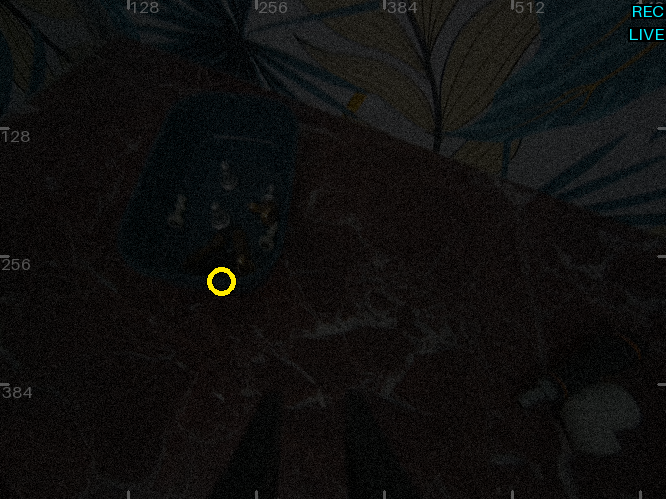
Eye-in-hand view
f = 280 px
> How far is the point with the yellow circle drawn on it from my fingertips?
roughly 189 millimeters
